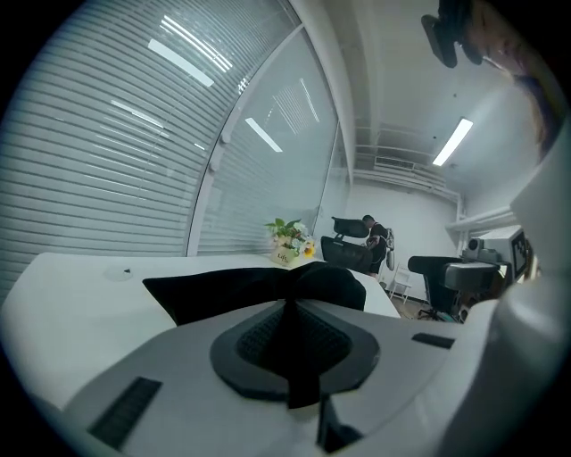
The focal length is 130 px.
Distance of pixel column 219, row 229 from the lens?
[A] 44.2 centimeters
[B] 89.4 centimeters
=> A
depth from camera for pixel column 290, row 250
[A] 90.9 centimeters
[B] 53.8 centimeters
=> B
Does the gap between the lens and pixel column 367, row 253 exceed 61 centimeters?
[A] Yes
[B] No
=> A
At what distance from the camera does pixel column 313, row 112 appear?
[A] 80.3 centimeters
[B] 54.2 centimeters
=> A
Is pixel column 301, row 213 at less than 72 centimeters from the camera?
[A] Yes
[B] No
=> B
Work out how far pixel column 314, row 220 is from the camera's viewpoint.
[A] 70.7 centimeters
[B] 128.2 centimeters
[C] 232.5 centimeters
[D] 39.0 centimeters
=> B
